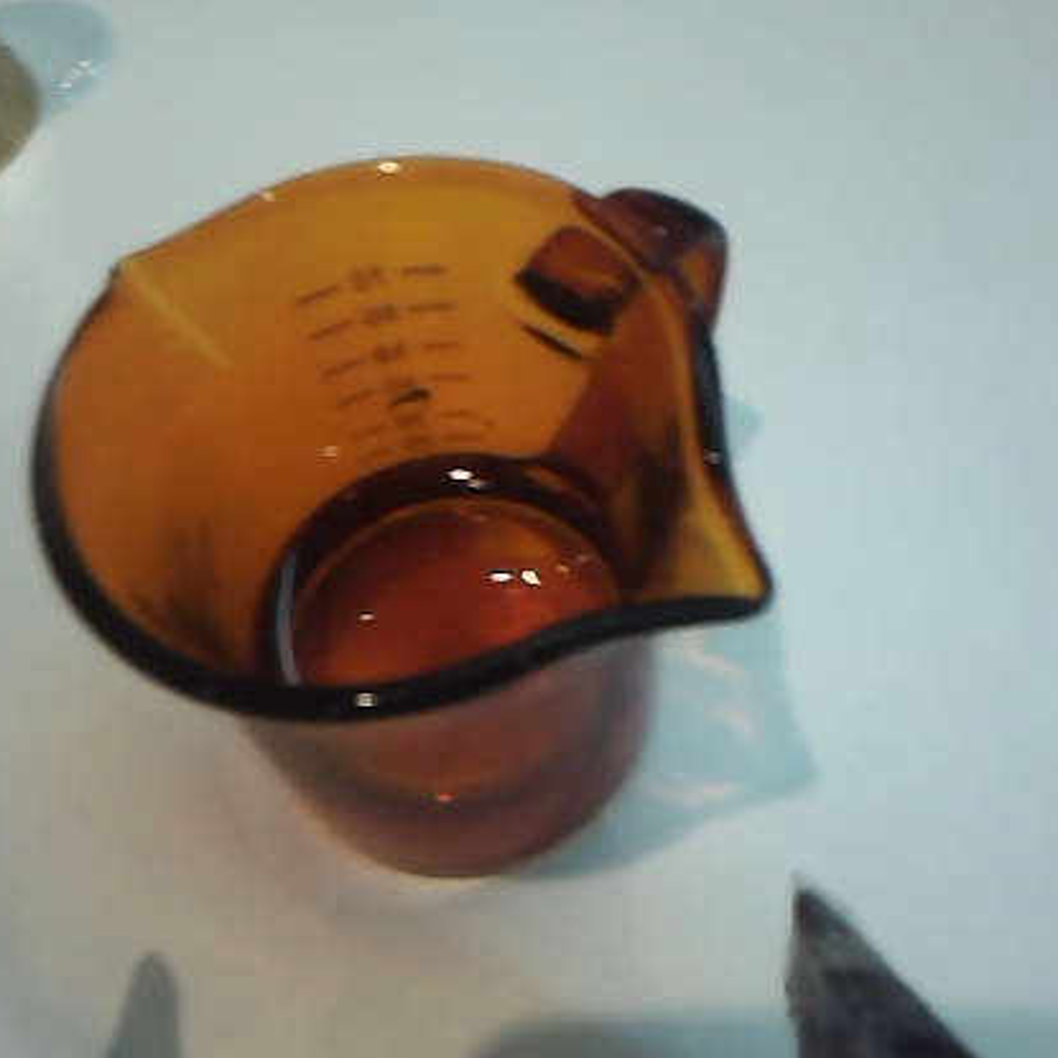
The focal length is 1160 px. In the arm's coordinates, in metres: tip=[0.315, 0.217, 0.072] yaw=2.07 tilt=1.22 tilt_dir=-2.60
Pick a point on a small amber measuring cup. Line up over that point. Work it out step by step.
Small amber measuring cup: at (406, 521)
Where the gripper would land: (437, 1032)
Gap right in the image ≈ -0.003 m
Gap up in the image ≈ 0.057 m
Image right, in the arm's axes = (cos(yaw), sin(yaw)) = (cos(2.07), sin(2.07)) = (-0.479, 0.878)
Image up, in the arm's axes = (-sin(yaw), cos(yaw)) = (-0.878, -0.479)
Move = gap right × image right + gap up × image up = -0.003 × (-0.479, 0.878) + 0.057 × (-0.878, -0.479) = (-0.049, -0.030) m
Goal = tip + move = (0.315, 0.217) + (-0.049, -0.030) = (0.266, 0.187) m
Distance to move = √((-0.049)² + (-0.030)²) = 0.057 m
Lined up before moving (within 0.02 m)? 0.057 ≥ 0.02, so no
